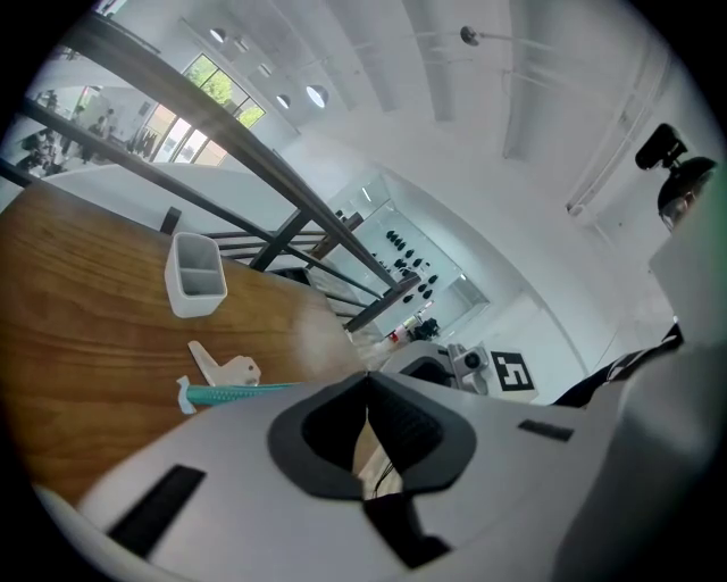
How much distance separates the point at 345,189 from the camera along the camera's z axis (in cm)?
328.9

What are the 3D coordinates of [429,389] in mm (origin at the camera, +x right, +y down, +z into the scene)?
(33, 52, 77)

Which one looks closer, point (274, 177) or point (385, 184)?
point (274, 177)

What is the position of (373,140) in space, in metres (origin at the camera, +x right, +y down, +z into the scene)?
(0.181, -3.138, 2.942)

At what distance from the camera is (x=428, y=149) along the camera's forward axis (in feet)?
7.75

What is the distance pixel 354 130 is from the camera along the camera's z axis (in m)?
3.32

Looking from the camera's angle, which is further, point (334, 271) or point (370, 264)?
point (370, 264)

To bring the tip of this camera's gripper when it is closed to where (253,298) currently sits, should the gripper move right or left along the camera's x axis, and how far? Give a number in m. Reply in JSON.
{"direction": "left", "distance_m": 0.304}

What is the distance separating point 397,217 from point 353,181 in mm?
1766

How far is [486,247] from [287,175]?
234.8 cm

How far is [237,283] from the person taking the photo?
1.284ft

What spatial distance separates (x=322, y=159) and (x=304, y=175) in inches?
23.50

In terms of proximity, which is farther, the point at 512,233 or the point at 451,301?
the point at 451,301

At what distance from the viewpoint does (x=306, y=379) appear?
14.74 inches

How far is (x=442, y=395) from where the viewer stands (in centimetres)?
7.1

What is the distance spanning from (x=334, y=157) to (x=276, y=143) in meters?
2.98

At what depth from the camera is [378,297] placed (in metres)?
1.83

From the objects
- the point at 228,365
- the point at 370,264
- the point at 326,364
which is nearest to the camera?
the point at 228,365

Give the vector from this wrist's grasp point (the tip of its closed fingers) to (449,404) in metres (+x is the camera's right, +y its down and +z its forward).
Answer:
(0.032, 0.001, -0.044)

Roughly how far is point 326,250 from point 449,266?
111.22 inches

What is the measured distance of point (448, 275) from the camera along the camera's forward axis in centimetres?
377.1

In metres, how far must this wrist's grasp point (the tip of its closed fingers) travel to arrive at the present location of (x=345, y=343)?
0.58

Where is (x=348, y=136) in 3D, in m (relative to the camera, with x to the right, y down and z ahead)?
(-0.398, -3.677, 3.325)

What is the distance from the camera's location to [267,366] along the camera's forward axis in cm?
31.2

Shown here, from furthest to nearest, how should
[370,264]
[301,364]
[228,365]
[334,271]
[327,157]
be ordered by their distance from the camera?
[327,157] > [370,264] > [334,271] > [301,364] > [228,365]

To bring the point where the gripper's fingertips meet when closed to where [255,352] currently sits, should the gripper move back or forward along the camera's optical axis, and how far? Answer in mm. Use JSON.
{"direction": "forward", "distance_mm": 200}

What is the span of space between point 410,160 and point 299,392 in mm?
3346
